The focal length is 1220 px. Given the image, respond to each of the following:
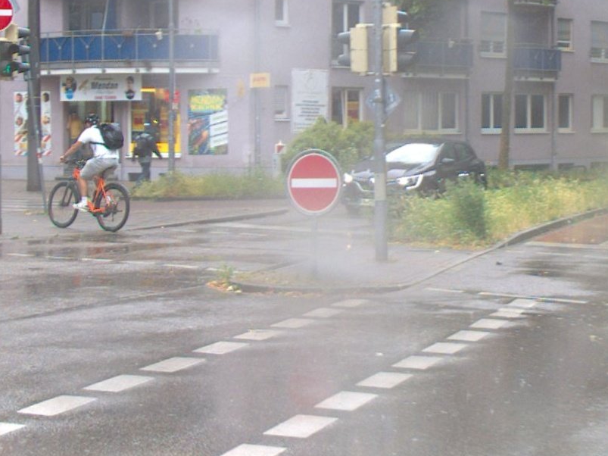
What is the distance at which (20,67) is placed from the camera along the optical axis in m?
19.8

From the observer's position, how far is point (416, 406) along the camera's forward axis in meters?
12.8

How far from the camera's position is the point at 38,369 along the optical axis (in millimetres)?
8468

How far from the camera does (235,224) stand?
13.0 m

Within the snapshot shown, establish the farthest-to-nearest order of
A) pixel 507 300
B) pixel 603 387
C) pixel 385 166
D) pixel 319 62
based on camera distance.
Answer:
pixel 319 62 > pixel 385 166 > pixel 507 300 > pixel 603 387

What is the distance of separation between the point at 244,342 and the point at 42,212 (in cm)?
1173

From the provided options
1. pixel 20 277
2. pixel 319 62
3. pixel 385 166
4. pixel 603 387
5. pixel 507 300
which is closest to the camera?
pixel 603 387

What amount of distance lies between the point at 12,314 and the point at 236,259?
106 inches

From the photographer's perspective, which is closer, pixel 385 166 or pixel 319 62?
pixel 385 166

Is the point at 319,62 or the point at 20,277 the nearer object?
the point at 20,277

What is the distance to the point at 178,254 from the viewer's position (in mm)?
12981

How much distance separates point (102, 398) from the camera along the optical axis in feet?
24.4

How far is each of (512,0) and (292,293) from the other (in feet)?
90.3

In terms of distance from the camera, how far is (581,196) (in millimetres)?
23871

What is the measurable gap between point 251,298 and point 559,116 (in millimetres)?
36004

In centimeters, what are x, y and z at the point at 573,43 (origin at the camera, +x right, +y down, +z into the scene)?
(1065, -694, 4745)

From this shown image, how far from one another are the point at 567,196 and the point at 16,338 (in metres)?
15.4

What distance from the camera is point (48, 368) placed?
8483 mm

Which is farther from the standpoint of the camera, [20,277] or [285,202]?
[20,277]

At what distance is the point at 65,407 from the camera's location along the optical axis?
7278 millimetres

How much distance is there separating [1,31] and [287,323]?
9053 millimetres

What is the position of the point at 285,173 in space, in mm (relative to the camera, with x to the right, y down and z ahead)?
(-197, -557, 13065)

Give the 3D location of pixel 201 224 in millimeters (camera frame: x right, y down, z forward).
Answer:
(-1068, -40, 12964)
